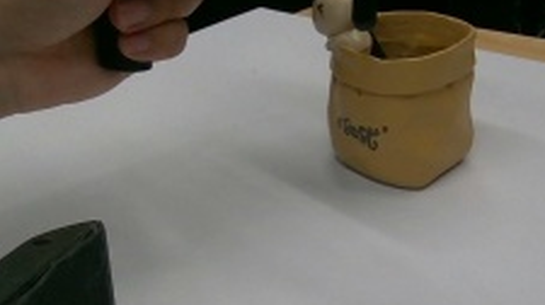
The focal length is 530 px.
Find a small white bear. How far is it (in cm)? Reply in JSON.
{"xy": [333, 6], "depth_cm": 26.7}
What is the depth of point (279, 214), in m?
0.296
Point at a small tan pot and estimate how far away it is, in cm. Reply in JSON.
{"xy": [400, 129], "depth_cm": 27.4}
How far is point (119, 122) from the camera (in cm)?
42.2
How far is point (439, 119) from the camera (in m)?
0.274
